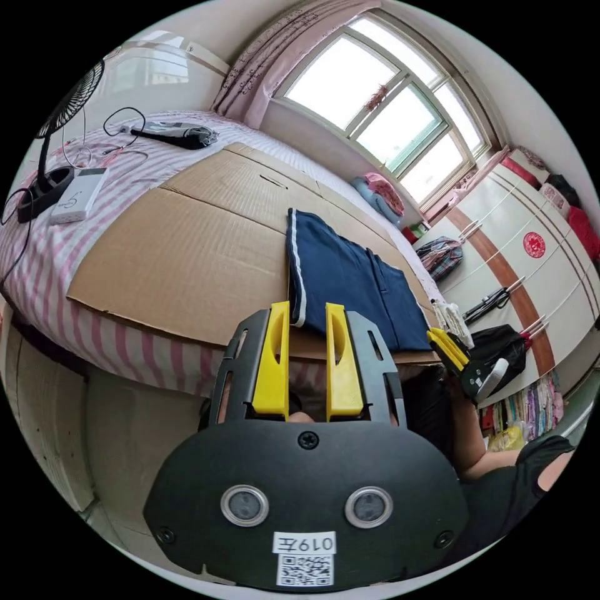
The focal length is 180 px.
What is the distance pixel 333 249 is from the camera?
739 millimetres

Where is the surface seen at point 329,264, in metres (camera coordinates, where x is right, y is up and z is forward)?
(0.102, 0.152, 0.660)

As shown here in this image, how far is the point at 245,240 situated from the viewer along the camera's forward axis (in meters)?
0.505

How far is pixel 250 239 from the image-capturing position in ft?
1.708

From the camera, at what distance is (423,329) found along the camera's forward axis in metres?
0.893

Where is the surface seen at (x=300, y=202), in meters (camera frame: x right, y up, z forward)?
(-0.012, 0.603, 0.942)

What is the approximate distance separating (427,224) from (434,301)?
3.821 m

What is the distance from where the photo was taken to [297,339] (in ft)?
1.417

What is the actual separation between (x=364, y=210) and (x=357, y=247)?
1682mm

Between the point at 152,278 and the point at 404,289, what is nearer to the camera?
the point at 152,278

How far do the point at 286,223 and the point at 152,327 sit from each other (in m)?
0.622

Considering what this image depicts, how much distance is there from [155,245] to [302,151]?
369.1 centimetres

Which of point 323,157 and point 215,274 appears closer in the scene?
point 215,274

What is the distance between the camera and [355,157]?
2809 millimetres

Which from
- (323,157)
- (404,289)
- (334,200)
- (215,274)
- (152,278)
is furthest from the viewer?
(323,157)

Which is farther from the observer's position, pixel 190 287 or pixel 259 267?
pixel 259 267

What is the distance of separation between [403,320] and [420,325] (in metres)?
0.231

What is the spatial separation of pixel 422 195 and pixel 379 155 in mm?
1944

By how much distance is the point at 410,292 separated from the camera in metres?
1.044

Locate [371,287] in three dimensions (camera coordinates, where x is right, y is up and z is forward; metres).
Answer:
(0.315, 0.076, 0.767)

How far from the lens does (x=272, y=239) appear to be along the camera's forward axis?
1.899 feet

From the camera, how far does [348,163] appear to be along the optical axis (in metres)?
2.908

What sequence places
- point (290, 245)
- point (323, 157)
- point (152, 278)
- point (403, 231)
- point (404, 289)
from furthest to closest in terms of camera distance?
point (403, 231)
point (323, 157)
point (404, 289)
point (290, 245)
point (152, 278)
